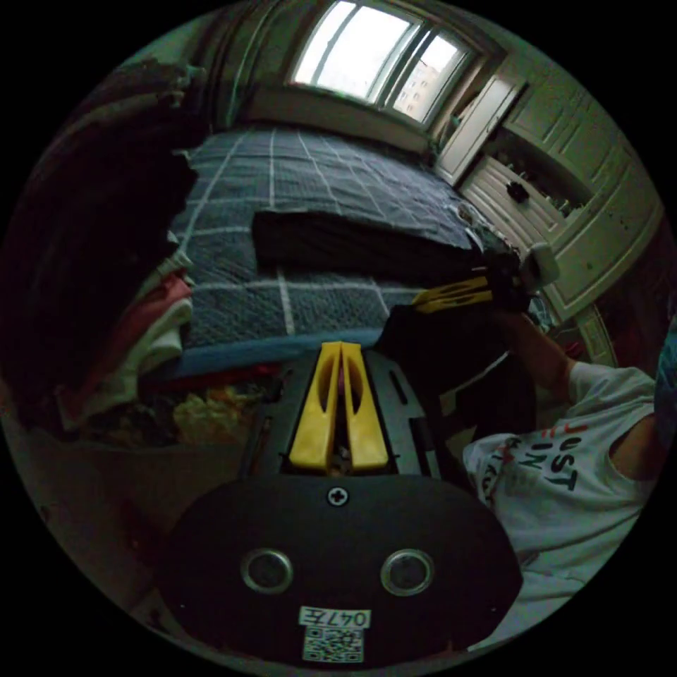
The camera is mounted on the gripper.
Query: how much behind the spot at (173,433) is the spot at (435,209)
Give it in cm. Roughly is fine. Reply in plain English.
Result: Along the optical axis, the spot at (435,209) lies beyond the spot at (173,433) by 87 cm.
Query: please estimate depth for the spot at (242,259)
Give it in cm. Roughly is fine. Reply in plain English.
Result: The spot at (242,259) lies at roughly 40 cm from the camera.
Query: how far away is the spot at (453,207) from the camera in this shot
Give it in cm. Roughly is fine. Reply in plain English.
Result: The distance between the lens and the spot at (453,207) is 124 cm.
